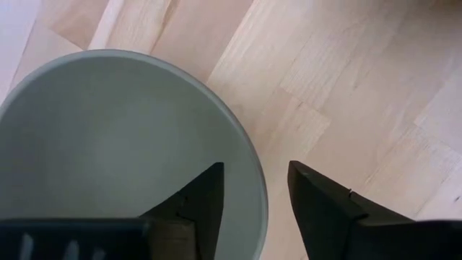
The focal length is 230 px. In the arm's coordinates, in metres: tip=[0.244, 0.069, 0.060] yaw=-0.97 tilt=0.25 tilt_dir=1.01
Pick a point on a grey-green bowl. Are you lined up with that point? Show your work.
Grey-green bowl: at (108, 144)
Spot straight below the gripper: (256, 146)
Error right in the picture: about -0.103 m
Error up in the picture: about 0.004 m
Picture right, in the arm's axes = (cos(yaw), sin(yaw)) = (cos(-0.97), sin(-0.97)) = (0.565, -0.825)
Picture up, in the arm's axes = (-sin(yaw), cos(yaw)) = (0.825, 0.565)
Move = error right * picture right + error up * picture up = -0.103 * (0.565, -0.825) + 0.004 * (0.825, 0.565) = (-0.055, 0.087) m
Target = tip + move = (0.244, 0.069) + (-0.055, 0.087) = (0.189, 0.156) m
Distance to move = sqrt((-0.055)^2 + 0.087^2) = 0.103 m
Lined up (within 0.02 m)? 0.103 >= 0.02, so no
